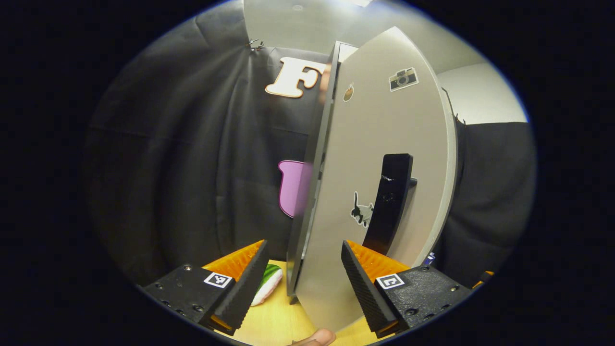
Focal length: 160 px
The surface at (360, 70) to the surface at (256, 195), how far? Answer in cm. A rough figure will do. ~68 centimeters
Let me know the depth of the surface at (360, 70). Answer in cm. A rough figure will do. 23 centimeters from the camera.
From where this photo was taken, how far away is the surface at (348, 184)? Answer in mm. Maybe 230 millimeters.
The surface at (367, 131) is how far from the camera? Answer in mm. Roughly 203 millimeters.
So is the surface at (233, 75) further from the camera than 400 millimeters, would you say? yes
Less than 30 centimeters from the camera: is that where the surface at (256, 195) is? no
